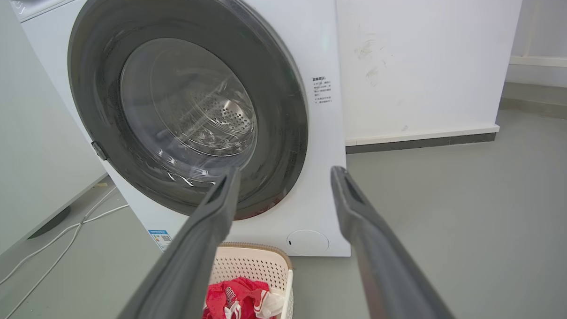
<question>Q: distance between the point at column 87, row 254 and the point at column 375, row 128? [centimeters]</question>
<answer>131.5 cm.</answer>
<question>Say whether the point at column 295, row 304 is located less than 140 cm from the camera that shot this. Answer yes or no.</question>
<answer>Yes.</answer>
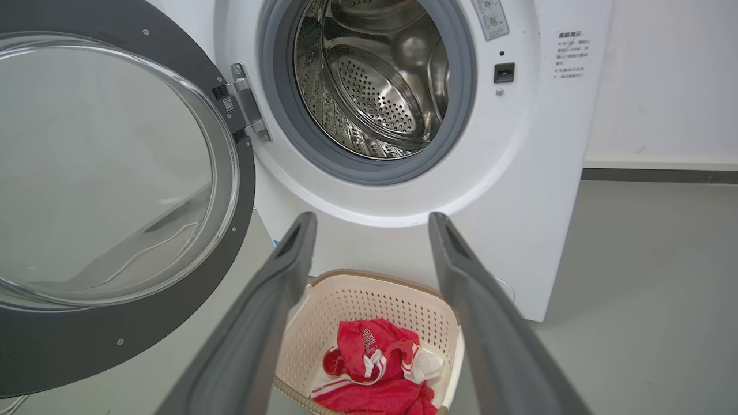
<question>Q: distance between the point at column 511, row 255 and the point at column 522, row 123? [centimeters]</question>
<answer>22.3 cm.</answer>
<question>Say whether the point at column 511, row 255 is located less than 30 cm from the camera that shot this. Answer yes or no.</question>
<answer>No.</answer>
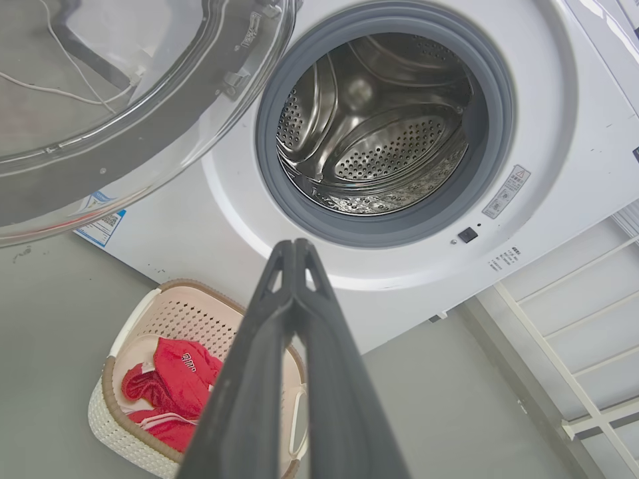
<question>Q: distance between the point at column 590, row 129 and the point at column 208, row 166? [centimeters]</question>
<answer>50.5 cm.</answer>
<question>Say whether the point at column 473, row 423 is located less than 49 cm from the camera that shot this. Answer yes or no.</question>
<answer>No.</answer>
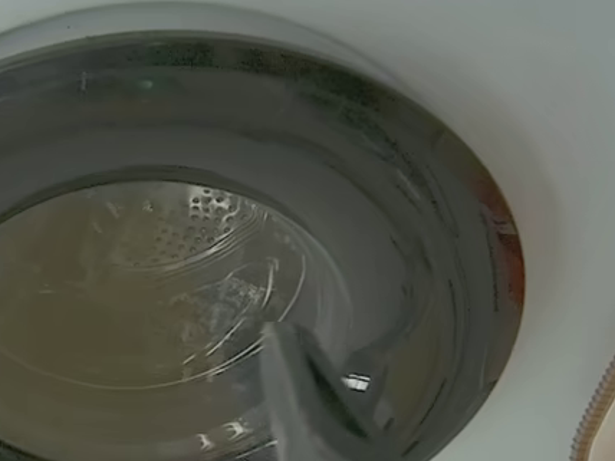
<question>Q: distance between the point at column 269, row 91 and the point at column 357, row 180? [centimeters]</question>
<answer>8.4 cm.</answer>
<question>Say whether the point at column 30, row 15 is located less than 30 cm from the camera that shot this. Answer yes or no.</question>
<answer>No.</answer>
